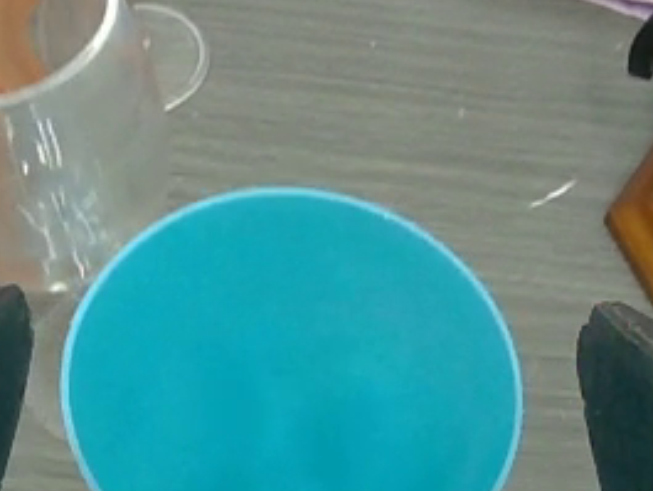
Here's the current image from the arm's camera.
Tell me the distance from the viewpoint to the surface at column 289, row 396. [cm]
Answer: 24.1cm
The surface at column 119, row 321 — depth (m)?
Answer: 0.196m
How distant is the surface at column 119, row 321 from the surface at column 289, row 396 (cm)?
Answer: 6.0cm
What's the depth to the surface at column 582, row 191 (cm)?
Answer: 40.5cm
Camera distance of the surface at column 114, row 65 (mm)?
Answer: 212mm
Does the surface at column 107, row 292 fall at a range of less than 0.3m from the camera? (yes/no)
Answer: Yes
